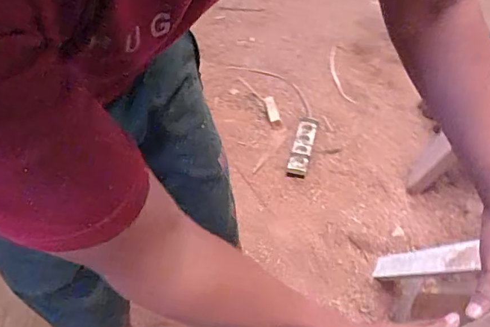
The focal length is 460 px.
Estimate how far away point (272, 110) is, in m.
1.63
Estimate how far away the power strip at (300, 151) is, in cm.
148.8
